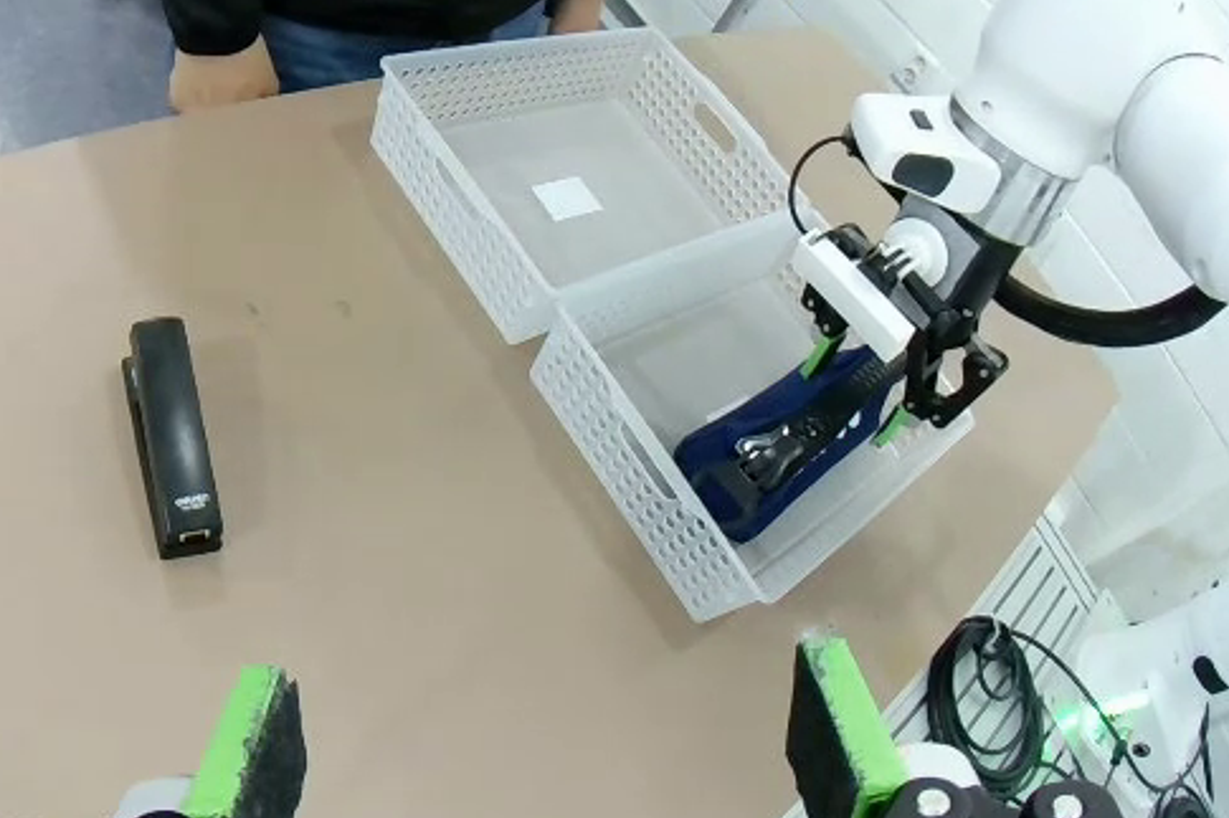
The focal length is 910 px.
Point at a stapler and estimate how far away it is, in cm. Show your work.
Position in the image: (173, 439)
Edges: (148, 319), (193, 555)
Size in pixels = √((193 - 148)² + (555 - 319)²) = 240 px
Physical size ≈ 12.1 cm
Depth = focal length × physical size / size in pixels = 910 × 12.1 / 240 = 45.9 cm
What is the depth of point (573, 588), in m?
0.520
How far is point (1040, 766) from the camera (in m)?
0.792
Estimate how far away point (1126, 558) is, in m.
1.869
